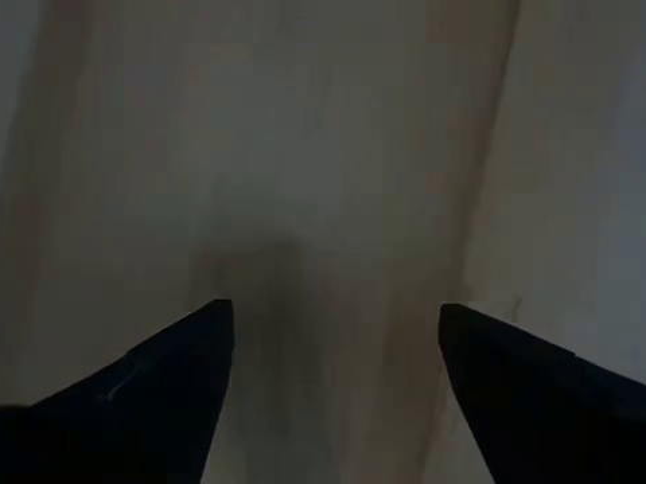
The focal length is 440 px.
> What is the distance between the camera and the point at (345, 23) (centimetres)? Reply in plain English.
The camera is separated from the point at (345, 23) by 13.5 cm.
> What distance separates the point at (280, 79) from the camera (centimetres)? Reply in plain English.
The range from the camera to the point at (280, 79) is 13.1 cm.
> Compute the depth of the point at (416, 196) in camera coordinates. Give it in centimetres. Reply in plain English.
The camera is separated from the point at (416, 196) by 13.8 cm.
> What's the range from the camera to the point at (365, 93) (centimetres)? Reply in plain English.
Seen from the camera, the point at (365, 93) lies at a depth of 13.6 cm.
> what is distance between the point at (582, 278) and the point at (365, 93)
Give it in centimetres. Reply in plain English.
Straight-line distance, the point at (582, 278) to the point at (365, 93): 9.3 cm.
